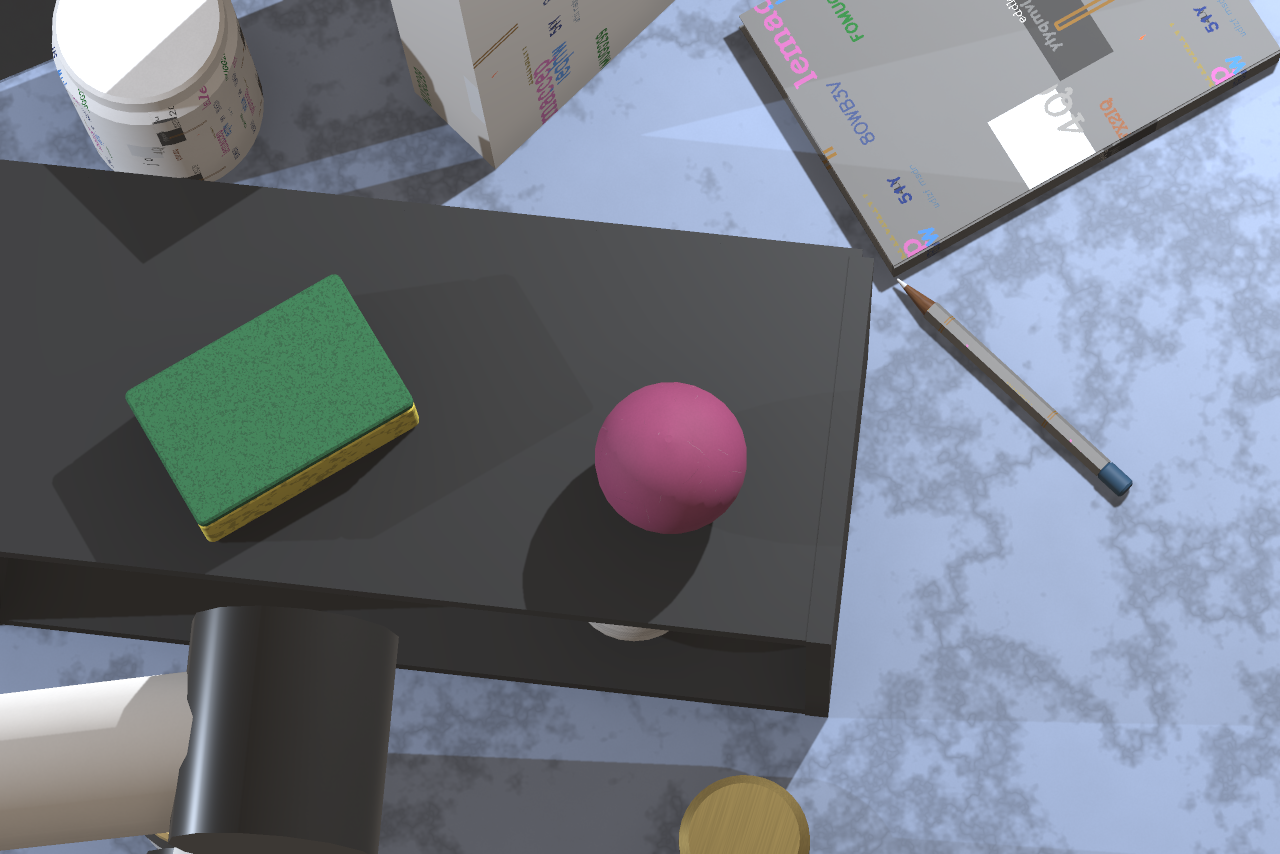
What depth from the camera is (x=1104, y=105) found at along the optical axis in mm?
1872

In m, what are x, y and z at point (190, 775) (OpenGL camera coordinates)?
(-0.125, -0.097, -1.154)

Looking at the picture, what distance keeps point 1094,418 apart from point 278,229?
1.256ft

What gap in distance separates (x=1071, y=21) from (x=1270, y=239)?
13.4 centimetres

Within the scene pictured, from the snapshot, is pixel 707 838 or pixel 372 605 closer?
pixel 707 838

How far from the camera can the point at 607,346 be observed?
170.7 centimetres

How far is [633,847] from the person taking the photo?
180.8cm

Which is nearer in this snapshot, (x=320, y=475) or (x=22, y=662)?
(x=320, y=475)

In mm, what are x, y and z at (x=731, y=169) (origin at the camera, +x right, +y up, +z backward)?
(42, 117, -1887)

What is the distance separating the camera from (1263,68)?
1887 millimetres

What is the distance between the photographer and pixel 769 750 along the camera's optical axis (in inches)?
71.54

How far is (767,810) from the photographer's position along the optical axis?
1.68m

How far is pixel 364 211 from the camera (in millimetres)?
1726

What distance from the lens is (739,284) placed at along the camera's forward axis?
1712mm

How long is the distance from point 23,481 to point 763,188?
0.38m

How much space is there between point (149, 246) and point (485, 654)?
242mm

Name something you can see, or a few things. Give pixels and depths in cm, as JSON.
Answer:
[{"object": "ball", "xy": [670, 458], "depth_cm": 163.1}, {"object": "sponge", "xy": [273, 407], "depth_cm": 167.0}]
